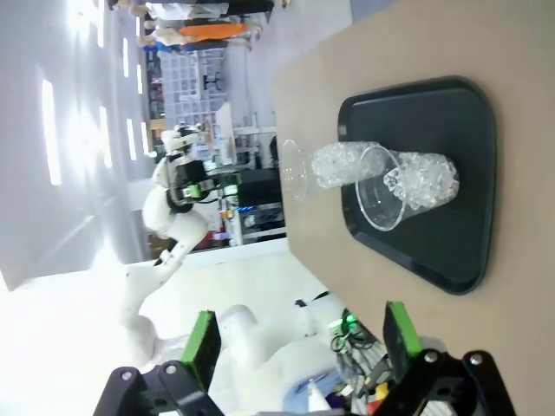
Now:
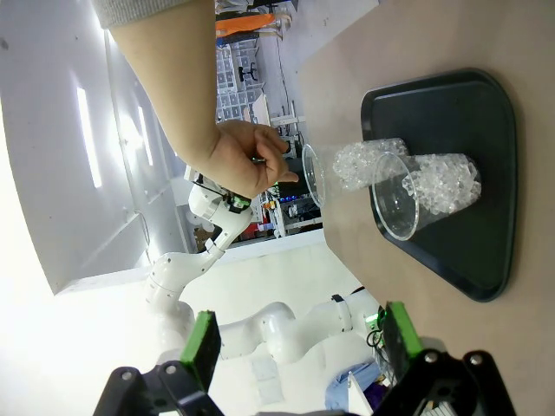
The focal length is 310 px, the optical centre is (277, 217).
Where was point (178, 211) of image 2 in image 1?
[132, 217]
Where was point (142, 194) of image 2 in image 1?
[99, 196]
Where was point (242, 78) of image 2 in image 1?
[205, 87]
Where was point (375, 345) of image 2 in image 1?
[338, 350]
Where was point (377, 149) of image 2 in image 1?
[356, 149]
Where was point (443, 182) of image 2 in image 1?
[425, 178]
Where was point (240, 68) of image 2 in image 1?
[205, 76]
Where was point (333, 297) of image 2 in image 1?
[297, 302]
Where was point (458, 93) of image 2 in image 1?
[439, 99]
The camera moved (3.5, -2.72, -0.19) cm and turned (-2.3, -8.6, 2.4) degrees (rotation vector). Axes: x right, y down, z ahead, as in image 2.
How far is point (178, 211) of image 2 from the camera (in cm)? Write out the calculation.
Match in image 1: (132, 217)
Lens distortion: too large to triangulate
Depth ≈ 584.0 cm
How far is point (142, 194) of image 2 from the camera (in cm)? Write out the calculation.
Match in image 1: (99, 196)
Lens distortion: too large to triangulate
Depth ≈ 433.0 cm
